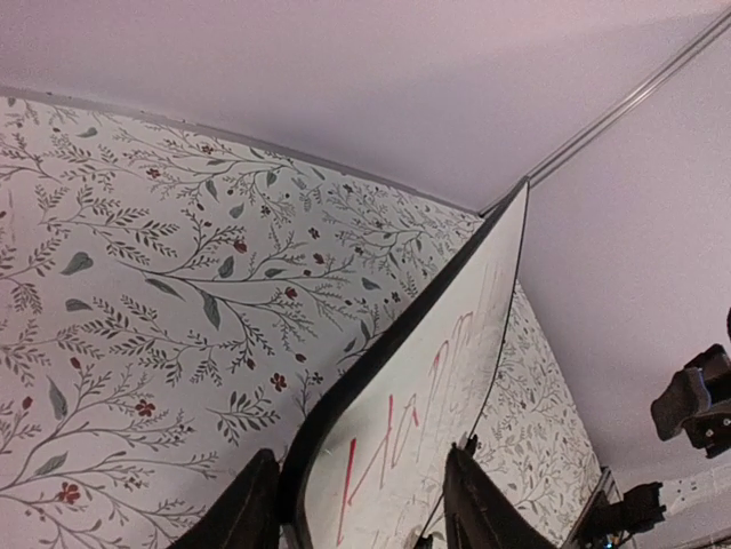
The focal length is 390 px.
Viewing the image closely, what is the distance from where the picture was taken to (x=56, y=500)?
0.170m

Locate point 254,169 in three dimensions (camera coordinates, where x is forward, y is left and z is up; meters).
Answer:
(0.483, 0.140, 0.129)

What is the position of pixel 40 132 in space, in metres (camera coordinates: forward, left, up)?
(0.289, 0.331, 0.141)

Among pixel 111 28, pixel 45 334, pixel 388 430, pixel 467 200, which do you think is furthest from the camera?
pixel 467 200

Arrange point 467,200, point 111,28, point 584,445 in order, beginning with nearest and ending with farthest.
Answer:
point 111,28 → point 584,445 → point 467,200

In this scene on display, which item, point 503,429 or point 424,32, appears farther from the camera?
point 503,429

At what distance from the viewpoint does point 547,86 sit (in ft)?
2.087

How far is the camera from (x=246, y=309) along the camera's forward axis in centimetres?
36.5

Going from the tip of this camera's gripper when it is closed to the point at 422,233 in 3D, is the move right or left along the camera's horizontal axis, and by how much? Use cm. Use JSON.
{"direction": "right", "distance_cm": 10.7}

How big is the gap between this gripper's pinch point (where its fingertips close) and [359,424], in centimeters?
1.4

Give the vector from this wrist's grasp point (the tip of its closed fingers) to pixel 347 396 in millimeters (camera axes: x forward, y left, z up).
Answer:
(4, 4, 19)

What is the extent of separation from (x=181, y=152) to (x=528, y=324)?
74.5 cm

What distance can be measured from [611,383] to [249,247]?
829mm

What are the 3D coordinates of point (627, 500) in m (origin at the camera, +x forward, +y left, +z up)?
(0.505, -0.480, -0.417)

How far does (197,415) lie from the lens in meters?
0.277

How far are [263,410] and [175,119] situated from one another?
1.253 feet

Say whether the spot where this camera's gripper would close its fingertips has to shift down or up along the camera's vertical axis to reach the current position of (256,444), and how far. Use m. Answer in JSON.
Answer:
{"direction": "down", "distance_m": 0.094}

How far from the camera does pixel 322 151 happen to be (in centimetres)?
61.9

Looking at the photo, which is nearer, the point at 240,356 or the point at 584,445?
the point at 240,356

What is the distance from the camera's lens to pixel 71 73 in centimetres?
32.5

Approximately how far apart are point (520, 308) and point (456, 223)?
0.782 ft

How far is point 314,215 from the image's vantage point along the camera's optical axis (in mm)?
516

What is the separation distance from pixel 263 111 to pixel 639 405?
952 millimetres

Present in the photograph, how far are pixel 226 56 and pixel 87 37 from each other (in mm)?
172

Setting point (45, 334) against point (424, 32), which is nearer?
point (45, 334)

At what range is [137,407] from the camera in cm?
24.7

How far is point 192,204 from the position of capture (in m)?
0.387
